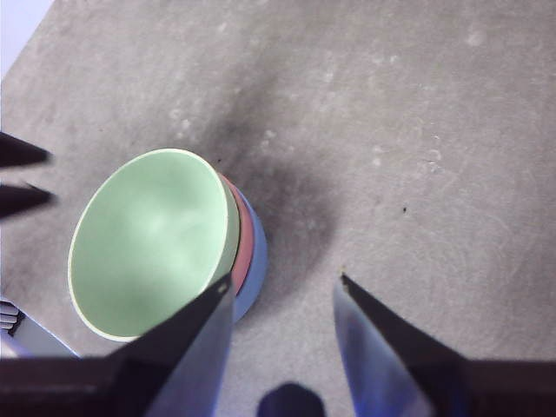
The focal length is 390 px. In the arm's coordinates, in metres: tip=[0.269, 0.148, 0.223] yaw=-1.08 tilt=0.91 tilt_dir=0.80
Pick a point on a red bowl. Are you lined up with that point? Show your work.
Red bowl: at (242, 240)
Where the gripper would land if it went straight down: (377, 357)
Error right in the picture ≈ -0.076 m
Error up in the picture ≈ 0.071 m
Picture right, in the arm's axes = (cos(yaw), sin(yaw)) = (cos(-1.08), sin(-1.08)) = (0.471, -0.882)
Picture up, in the arm's axes = (-sin(yaw), cos(yaw)) = (0.882, 0.471)
Move = error right × picture right + error up × picture up = -0.076 × (0.471, -0.882) + 0.071 × (0.882, 0.471) = (0.027, 0.100) m
Target = tip + move = (0.269, 0.148) + (0.027, 0.100) = (0.296, 0.248) m
Distance to move = √(0.027² + 0.100²) = 0.104 m
Lined up (within 0.02 m)? 0.104 ≥ 0.02, so no
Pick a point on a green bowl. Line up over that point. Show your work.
Green bowl: at (147, 243)
Where the gripper would land if it went straight down: (377, 357)
Error right in the picture ≈ -0.195 m
Error up in the picture ≈ 0.098 m
Picture right, in the arm's axes = (cos(yaw), sin(yaw)) = (cos(-1.08), sin(-1.08)) = (0.471, -0.882)
Picture up, in the arm's axes = (-sin(yaw), cos(yaw)) = (0.882, 0.471)
Move = error right × picture right + error up × picture up = -0.195 × (0.471, -0.882) + 0.098 × (0.882, 0.471) = (-0.005, 0.218) m
Target = tip + move = (0.269, 0.148) + (-0.005, 0.218) = (0.264, 0.366) m
Distance to move = √((-0.005)² + 0.218²) = 0.218 m
Lined up before moving (within 0.02 m)? 0.218 ≥ 0.02, so no
